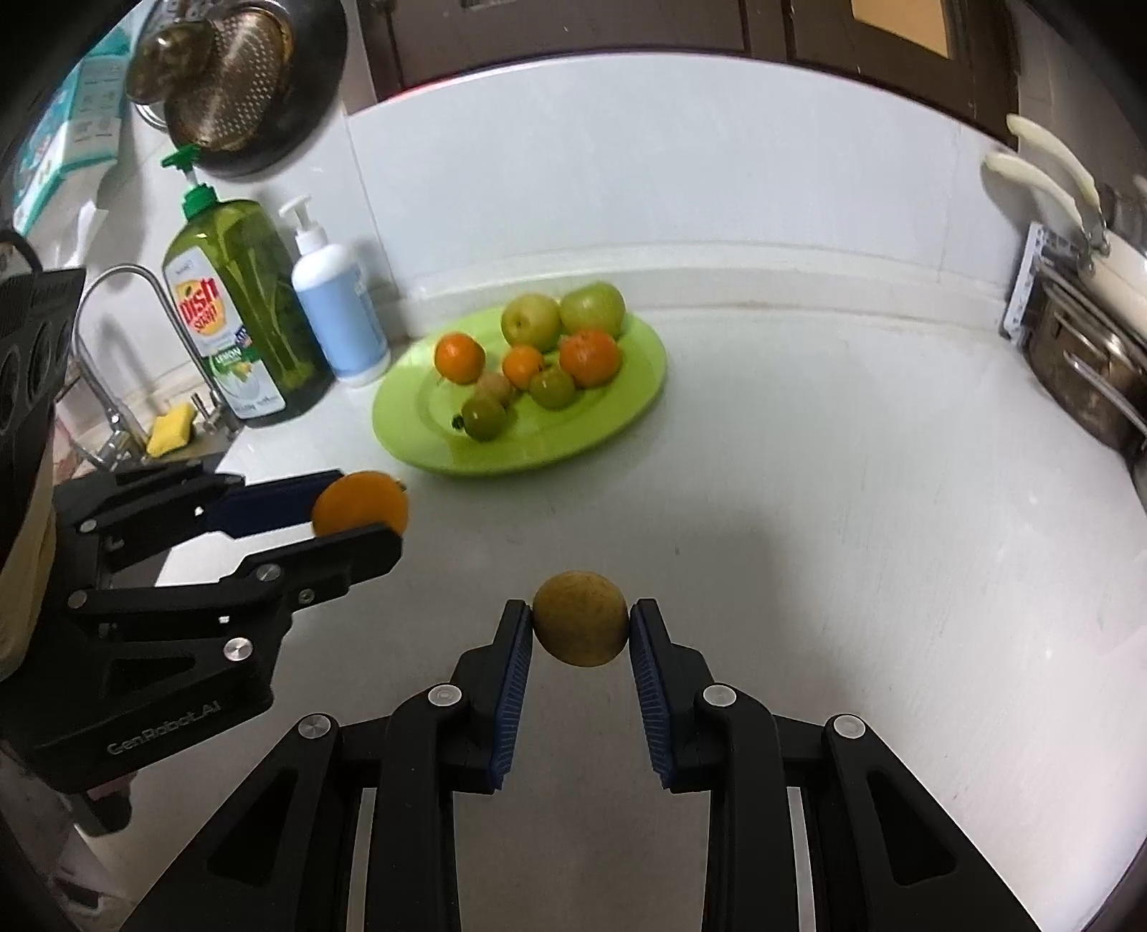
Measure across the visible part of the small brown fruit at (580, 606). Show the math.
True size ≈ 2.7 cm
Edge pixels: (580, 571), (580, 666)
Apparent size = 666 - 571 = 95 px
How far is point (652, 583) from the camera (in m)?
0.208
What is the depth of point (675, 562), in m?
0.214
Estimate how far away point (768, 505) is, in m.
0.229
